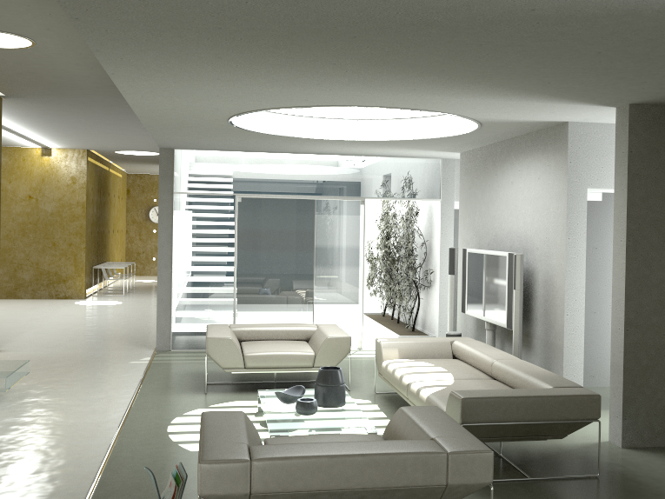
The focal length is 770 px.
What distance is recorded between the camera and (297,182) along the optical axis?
10.6m

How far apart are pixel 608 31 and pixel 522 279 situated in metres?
3.78

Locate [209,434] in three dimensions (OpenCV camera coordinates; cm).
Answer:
(-65, 98, 415)

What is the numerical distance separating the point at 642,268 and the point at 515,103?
1.64 meters

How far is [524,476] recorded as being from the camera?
17.4ft

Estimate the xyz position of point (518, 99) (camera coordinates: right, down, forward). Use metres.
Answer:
(1.43, -1.15, 5.87)

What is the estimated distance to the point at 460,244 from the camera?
10.0m

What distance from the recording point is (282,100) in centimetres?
617

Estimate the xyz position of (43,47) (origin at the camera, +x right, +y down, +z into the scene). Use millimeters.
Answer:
(-2661, -1866, 7169)

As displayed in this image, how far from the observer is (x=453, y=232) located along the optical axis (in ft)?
35.9

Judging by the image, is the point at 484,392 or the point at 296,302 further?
the point at 296,302

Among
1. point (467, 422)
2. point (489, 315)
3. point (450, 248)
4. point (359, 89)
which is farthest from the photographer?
point (450, 248)

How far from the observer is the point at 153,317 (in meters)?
14.0

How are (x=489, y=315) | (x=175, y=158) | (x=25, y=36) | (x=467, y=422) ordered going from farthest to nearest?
1. (x=175, y=158)
2. (x=489, y=315)
3. (x=25, y=36)
4. (x=467, y=422)

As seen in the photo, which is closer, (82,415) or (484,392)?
(484,392)

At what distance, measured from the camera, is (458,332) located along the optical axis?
918 cm

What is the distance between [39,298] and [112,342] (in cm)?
682

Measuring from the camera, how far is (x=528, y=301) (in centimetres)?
782

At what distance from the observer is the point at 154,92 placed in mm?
5950

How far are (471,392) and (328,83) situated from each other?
2.36 meters

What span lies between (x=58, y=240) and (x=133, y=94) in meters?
11.9

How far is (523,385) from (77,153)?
532 inches

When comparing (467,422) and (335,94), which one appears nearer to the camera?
(467,422)
